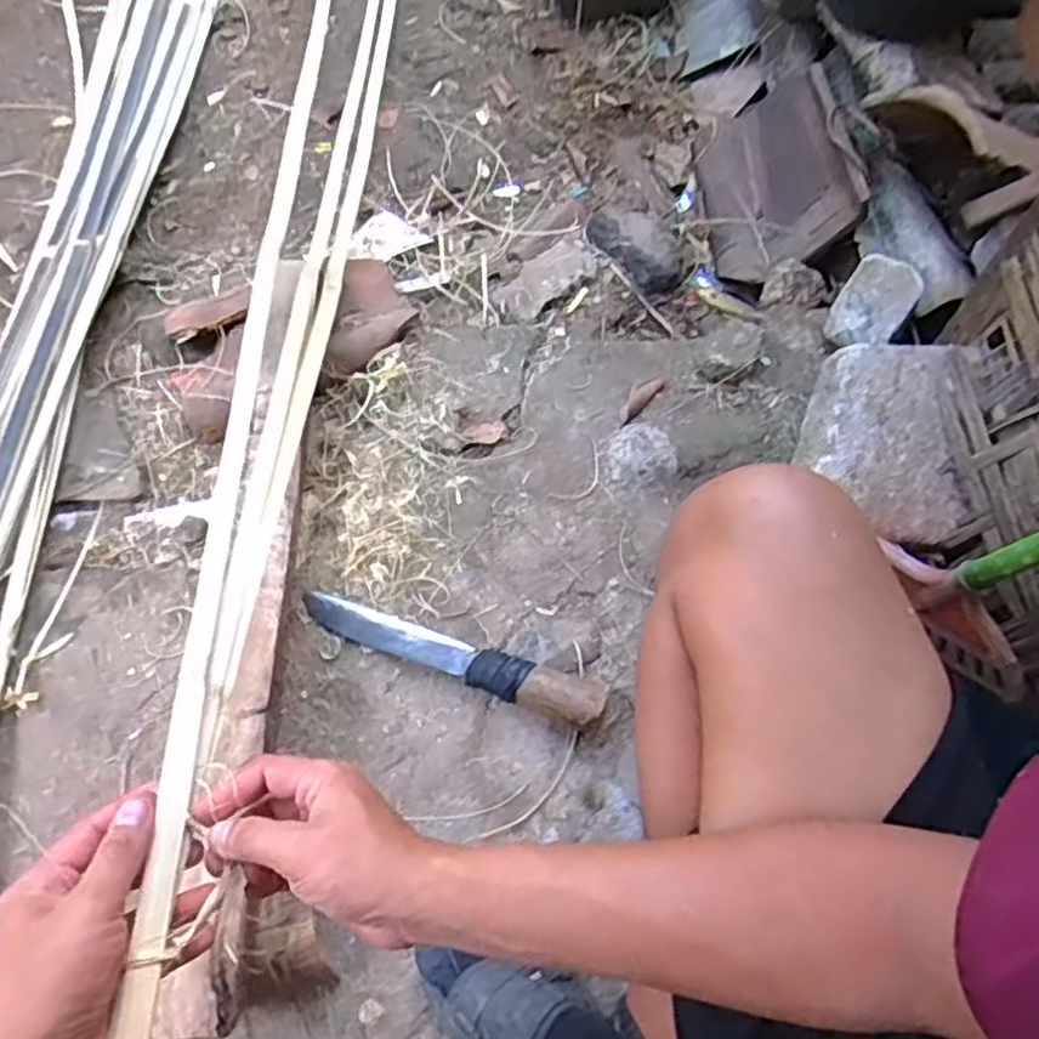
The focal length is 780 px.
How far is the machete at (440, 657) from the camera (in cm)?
73.1
